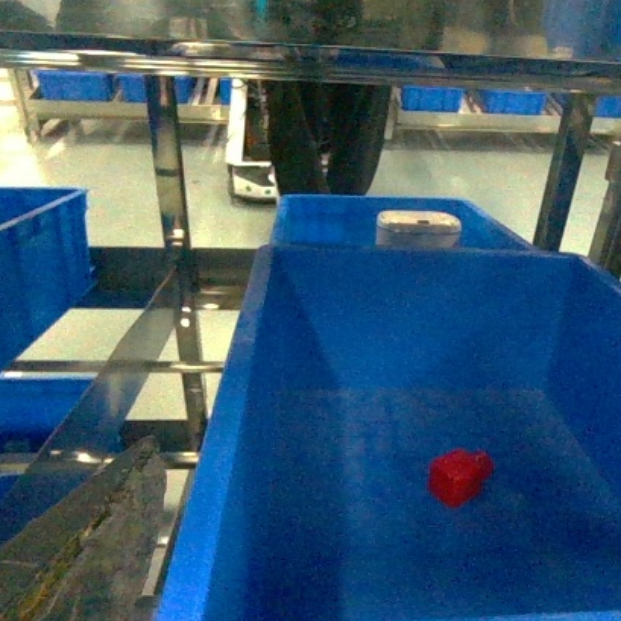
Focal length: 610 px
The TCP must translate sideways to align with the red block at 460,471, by 73 millimetres to the right.
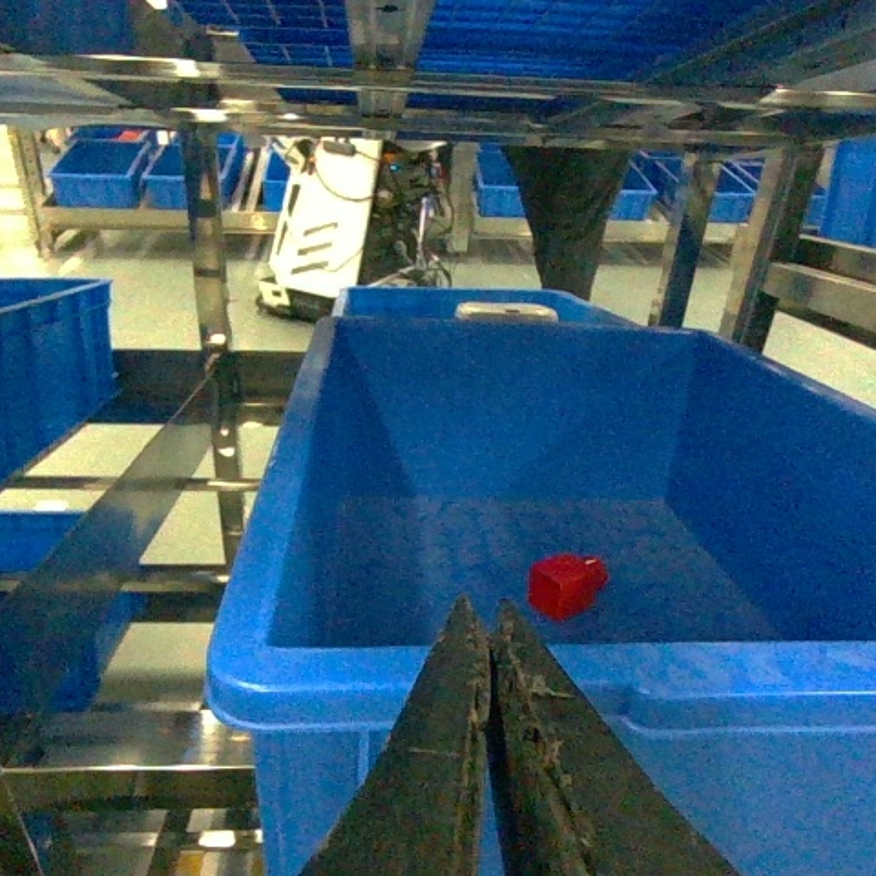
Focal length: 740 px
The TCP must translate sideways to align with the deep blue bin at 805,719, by 97 millimetres to the right.
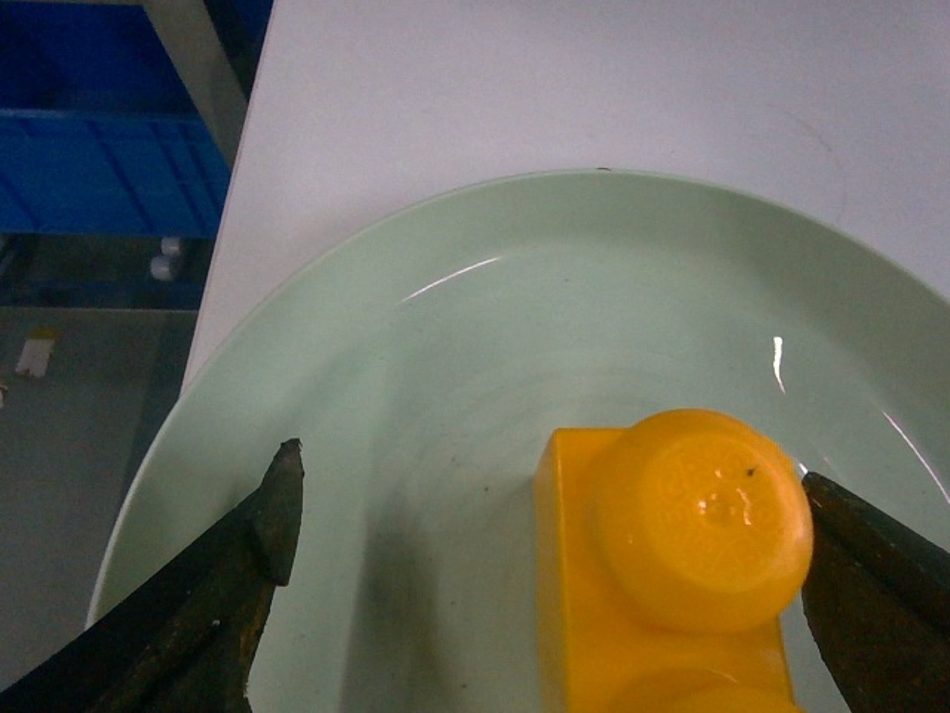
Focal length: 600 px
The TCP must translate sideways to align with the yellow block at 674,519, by 12 millimetres to the right.
